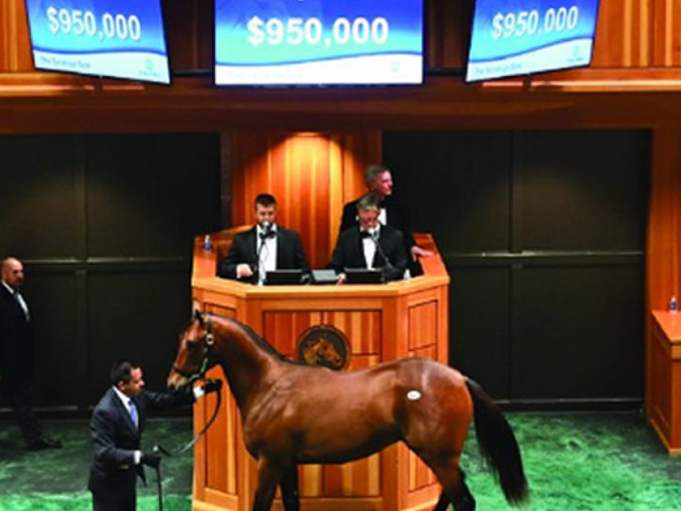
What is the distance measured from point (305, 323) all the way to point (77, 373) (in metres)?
3.75

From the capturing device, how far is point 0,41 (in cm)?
1612

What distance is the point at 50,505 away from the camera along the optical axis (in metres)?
15.3

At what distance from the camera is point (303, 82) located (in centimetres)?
1545

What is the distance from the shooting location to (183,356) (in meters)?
13.7

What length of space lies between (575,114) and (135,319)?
3.90 m

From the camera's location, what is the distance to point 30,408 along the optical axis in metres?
16.7

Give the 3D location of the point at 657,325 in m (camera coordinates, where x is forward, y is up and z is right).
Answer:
(17.10, -0.55, 2.49)

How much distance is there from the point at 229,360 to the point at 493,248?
4.29 m

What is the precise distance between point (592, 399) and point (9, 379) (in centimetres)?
475

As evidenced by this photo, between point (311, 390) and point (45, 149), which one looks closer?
point (311, 390)

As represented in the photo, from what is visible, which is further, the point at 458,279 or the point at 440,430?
the point at 458,279

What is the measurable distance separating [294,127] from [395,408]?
351 cm

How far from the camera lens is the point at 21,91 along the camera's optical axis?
1615 centimetres

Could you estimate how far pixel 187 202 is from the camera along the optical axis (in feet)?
57.2

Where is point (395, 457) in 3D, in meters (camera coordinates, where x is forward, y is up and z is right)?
(14.61, -1.36, 0.37)

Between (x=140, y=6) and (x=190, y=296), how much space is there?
3.08 m

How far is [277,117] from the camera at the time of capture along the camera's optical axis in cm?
1653

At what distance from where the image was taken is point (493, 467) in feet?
45.2

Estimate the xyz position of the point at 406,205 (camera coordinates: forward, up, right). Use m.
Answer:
(17.47, 0.40, 0.53)

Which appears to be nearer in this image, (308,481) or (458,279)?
(308,481)
